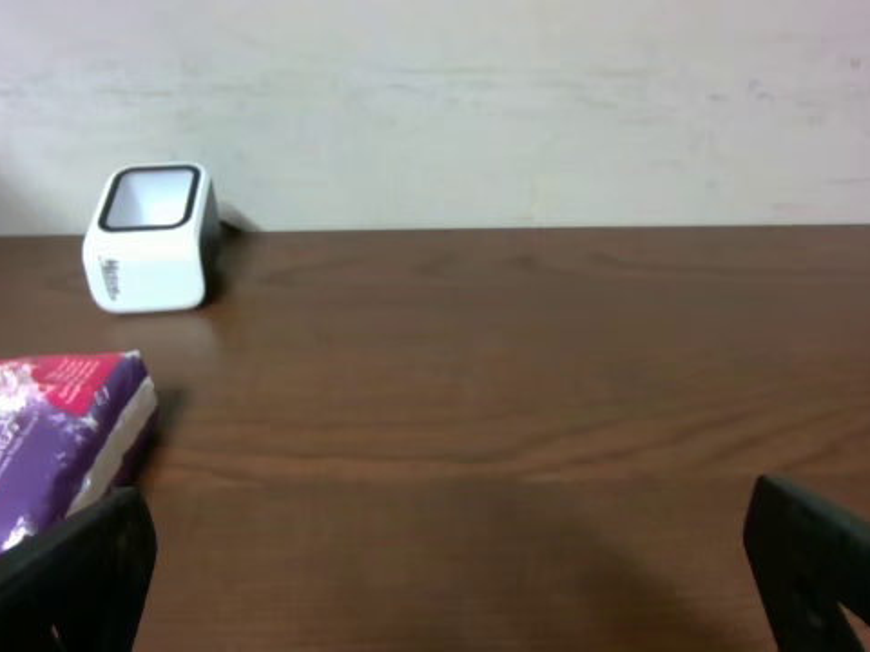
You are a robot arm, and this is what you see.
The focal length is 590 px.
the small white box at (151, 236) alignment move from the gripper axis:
223 mm left, 54 mm down
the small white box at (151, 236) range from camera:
449 mm
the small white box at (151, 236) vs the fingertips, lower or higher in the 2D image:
higher
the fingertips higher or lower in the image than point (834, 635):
higher
